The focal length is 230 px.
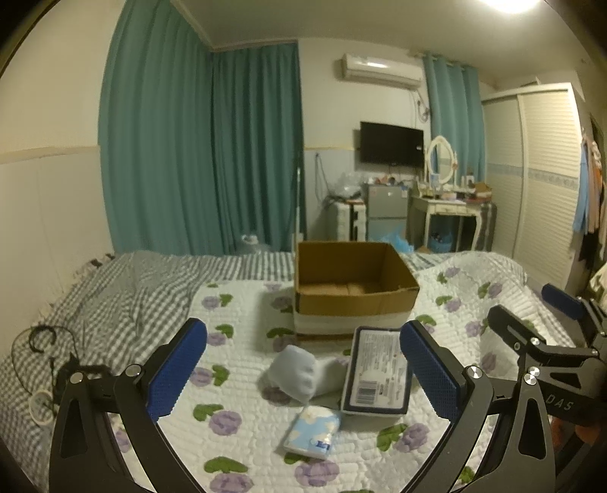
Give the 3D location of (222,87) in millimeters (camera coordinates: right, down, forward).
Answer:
(-722, -1509, 1630)

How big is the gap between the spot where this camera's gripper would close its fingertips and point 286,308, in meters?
0.339

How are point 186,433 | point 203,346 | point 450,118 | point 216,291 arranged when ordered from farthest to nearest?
point 450,118 → point 216,291 → point 186,433 → point 203,346

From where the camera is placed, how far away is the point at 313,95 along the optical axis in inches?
73.24

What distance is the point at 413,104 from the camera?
1808 mm

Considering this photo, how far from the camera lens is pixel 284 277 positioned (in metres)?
0.577

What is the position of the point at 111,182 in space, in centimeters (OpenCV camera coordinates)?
(-77.1, -29.3, 67.9)

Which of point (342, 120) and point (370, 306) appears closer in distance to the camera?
point (370, 306)

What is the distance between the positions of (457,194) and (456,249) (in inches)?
23.79

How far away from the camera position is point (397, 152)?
6.363ft

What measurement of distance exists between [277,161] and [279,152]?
0.284 feet

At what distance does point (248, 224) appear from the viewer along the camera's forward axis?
2.250 m

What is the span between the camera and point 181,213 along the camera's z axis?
52.33 inches

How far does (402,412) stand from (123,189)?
3.749ft

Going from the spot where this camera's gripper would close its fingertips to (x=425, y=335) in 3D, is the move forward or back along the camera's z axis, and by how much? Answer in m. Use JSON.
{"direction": "back", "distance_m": 0.046}

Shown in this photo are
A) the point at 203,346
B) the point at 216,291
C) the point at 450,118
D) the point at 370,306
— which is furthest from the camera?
the point at 450,118

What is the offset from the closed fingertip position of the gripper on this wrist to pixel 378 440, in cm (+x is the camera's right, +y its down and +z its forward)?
(8.9, 18.1, 6.7)

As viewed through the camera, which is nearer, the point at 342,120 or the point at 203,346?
the point at 203,346

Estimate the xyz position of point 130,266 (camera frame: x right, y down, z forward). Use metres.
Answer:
(-0.596, 0.042, 0.655)

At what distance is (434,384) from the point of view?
0.221 feet

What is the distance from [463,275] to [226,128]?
209.6cm

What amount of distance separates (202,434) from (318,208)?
2.105 metres

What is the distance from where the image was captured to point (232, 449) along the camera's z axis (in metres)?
0.197

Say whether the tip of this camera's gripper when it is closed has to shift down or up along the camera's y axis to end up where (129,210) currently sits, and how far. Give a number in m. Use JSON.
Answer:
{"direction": "up", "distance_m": 0.231}

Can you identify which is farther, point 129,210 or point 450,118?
point 450,118

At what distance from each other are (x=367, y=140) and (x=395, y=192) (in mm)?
575

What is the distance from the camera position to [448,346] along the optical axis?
332mm
